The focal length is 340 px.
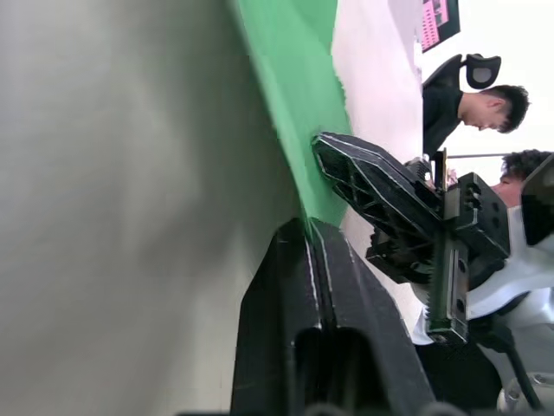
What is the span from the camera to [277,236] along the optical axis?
0.080 meters

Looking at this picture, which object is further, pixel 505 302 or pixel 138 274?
pixel 505 302

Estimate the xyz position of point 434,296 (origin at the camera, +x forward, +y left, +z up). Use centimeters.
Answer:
(14.0, -6.5, -3.7)

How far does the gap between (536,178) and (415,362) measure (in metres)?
0.146

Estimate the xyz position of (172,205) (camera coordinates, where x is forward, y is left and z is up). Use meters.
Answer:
(0.090, 0.028, 0.000)

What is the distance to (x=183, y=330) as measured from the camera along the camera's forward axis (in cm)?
9.1

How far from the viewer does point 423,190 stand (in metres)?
0.153

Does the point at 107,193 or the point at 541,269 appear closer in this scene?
the point at 107,193

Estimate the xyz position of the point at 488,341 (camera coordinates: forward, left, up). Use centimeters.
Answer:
(19.3, -12.2, -7.7)

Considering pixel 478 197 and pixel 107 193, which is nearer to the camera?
pixel 107 193

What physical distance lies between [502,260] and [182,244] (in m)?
0.145

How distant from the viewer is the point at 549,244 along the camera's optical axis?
0.504 ft

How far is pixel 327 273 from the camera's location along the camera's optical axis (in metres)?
0.068

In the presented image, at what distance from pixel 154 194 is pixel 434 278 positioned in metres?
0.119

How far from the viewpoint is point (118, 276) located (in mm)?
77

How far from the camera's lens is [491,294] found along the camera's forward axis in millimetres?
163

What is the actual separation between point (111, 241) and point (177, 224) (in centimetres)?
1.8

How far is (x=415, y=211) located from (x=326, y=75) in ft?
0.260

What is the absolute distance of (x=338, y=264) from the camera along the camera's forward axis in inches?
2.73

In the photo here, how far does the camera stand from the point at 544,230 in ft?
0.503

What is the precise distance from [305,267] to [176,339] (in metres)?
0.043
